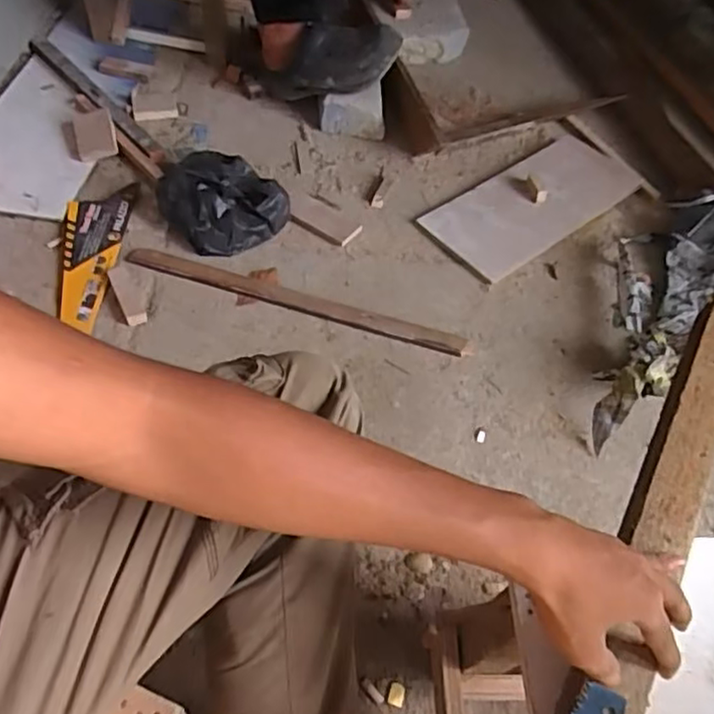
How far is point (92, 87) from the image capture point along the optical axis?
1.199 m

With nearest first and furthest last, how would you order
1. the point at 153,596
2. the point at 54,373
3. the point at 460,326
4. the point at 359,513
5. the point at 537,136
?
the point at 54,373 → the point at 359,513 → the point at 153,596 → the point at 460,326 → the point at 537,136

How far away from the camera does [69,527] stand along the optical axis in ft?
1.489

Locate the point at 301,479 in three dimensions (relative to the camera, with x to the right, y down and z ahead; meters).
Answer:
(-0.030, 0.067, 0.353)

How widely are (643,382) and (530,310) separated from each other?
21.0 cm

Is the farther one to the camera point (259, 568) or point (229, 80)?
point (229, 80)

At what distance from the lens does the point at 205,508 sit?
358mm

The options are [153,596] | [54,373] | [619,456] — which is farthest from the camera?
[619,456]

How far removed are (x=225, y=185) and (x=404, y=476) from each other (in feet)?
2.375

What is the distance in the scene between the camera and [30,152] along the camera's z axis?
43.06 inches

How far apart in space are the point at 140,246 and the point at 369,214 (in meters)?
0.378

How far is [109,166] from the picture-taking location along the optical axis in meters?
1.096

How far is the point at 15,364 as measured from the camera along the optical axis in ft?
0.914

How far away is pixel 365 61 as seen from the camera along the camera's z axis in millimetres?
1130

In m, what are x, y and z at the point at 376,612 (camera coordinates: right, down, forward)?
(0.023, 0.296, 0.754)

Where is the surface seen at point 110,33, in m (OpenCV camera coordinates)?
(-0.520, -0.682, 1.372)

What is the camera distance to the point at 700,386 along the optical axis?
593 mm

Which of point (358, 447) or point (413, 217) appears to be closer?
point (358, 447)

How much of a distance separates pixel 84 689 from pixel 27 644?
47 mm

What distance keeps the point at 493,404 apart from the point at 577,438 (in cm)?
12.0

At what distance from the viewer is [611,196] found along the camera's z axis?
3.818ft

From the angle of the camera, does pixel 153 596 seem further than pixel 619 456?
No

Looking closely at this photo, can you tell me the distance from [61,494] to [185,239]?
633 mm
